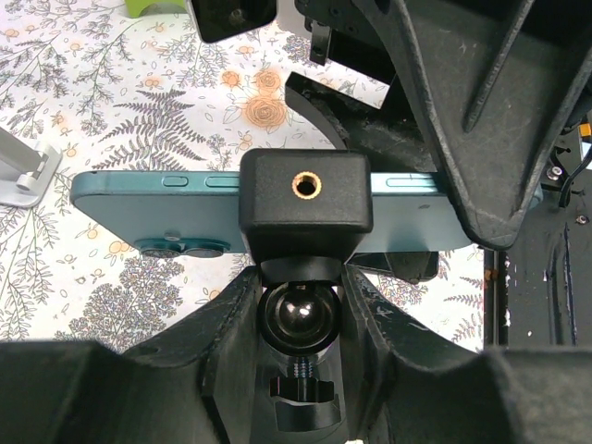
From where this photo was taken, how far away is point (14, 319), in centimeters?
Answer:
31 centimeters
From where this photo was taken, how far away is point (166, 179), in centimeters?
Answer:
11 centimeters
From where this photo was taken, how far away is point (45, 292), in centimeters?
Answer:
32 centimeters
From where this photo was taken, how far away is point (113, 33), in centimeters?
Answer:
44 centimeters
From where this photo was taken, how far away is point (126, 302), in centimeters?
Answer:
32 centimeters
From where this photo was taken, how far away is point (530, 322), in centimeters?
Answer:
34 centimeters
